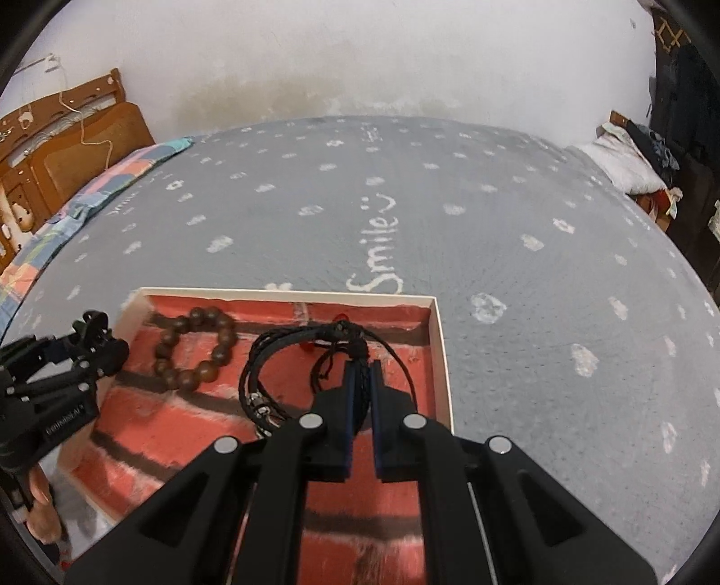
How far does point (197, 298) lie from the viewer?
256 mm

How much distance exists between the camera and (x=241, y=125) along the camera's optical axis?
1.078 meters

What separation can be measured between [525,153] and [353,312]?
34.63 inches

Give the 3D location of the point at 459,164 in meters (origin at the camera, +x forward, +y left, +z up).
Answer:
(0.568, -0.232, 0.306)

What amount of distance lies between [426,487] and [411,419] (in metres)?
0.025

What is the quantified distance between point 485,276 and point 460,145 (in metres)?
0.607

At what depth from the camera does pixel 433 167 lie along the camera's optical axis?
0.548m

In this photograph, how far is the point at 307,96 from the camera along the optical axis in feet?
3.266

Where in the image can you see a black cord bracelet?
(279,360)

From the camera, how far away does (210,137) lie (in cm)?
98.9

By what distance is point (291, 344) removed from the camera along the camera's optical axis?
13.8cm

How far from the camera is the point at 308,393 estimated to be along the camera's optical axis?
20.7cm

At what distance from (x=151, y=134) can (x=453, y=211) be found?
1657mm

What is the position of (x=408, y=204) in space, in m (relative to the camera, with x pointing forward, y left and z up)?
(0.421, -0.076, 0.144)

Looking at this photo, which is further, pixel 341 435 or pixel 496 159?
pixel 496 159

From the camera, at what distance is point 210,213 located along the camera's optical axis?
44.3cm

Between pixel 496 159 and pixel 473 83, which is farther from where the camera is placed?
pixel 473 83

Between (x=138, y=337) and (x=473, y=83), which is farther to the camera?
(x=473, y=83)
